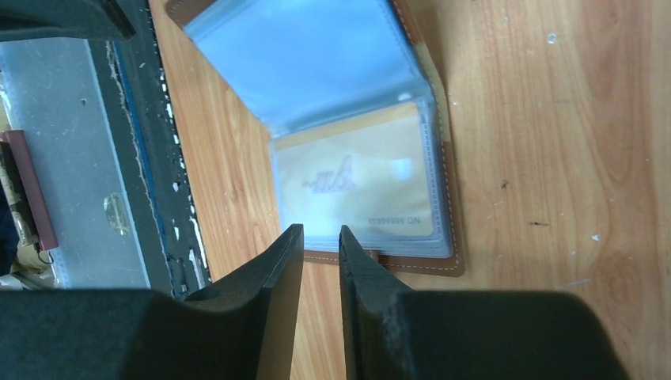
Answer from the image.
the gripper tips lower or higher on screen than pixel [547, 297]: Higher.
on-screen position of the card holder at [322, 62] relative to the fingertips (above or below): Above.
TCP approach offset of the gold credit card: 2.7 centimetres.
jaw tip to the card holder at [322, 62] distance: 7.2 centimetres.
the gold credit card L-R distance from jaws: 1.4 centimetres right.
